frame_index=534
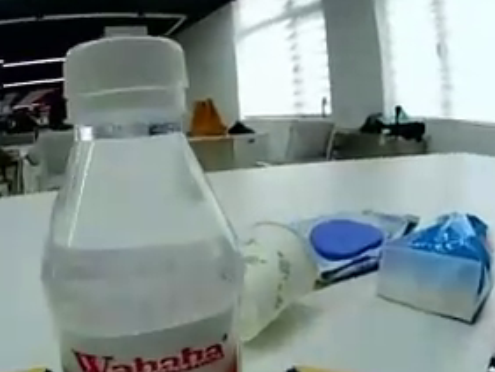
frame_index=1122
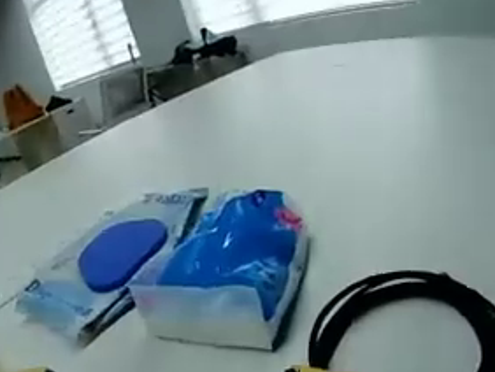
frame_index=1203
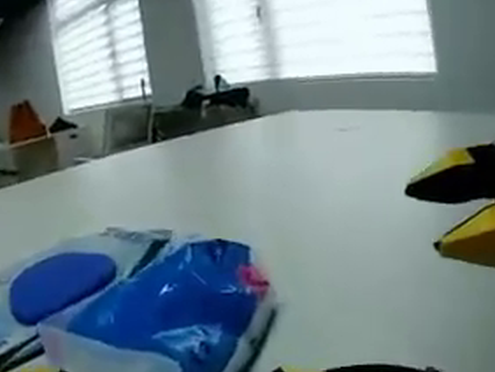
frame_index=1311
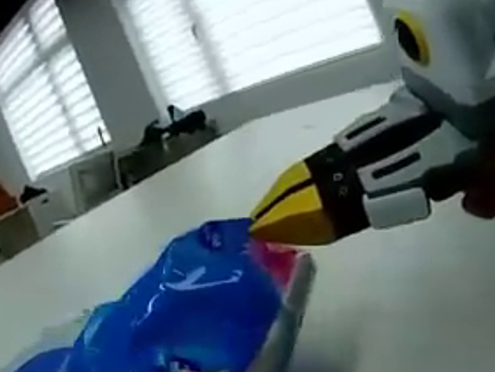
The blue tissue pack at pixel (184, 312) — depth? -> Estimated at 5.4 inches.
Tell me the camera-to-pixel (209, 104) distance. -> 107.6 inches, roughly.
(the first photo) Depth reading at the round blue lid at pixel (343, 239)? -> About 17.1 inches.
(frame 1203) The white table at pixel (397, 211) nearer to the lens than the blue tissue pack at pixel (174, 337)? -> No
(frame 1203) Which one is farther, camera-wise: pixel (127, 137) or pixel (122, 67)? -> Pixel (122, 67) is deeper.
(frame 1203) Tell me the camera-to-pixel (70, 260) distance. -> 12.9 inches from the camera.
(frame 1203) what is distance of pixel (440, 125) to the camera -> About 43.4 inches.
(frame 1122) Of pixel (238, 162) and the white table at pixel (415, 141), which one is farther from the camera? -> That's pixel (238, 162).
